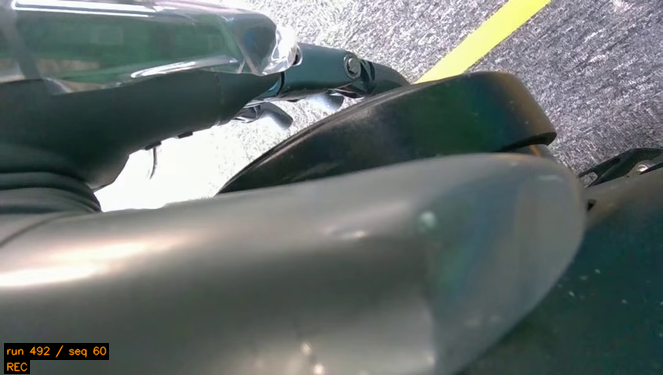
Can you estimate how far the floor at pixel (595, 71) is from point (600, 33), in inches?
Roughly 0.8 in in a straight line.
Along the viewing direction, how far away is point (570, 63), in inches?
7.4 in or so.
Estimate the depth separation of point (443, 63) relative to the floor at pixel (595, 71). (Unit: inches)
2.0 in more distance.
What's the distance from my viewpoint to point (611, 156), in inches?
Roughly 7.1 in.
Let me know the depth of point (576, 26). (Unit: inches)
It's roughly 7.3 in from the lens.
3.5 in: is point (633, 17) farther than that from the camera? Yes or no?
yes
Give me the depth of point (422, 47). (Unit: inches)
The camera is 9.6 in from point (422, 47).
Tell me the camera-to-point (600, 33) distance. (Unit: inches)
7.1 in, roughly.
